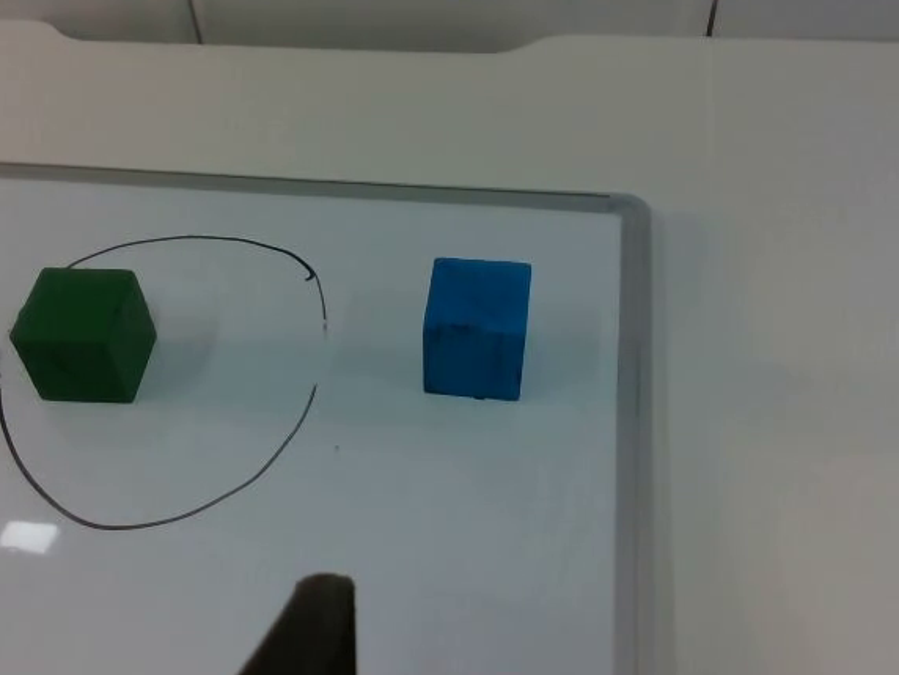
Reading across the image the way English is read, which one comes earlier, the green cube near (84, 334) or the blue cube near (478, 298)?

the green cube

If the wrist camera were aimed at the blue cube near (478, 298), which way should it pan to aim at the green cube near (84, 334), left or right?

left

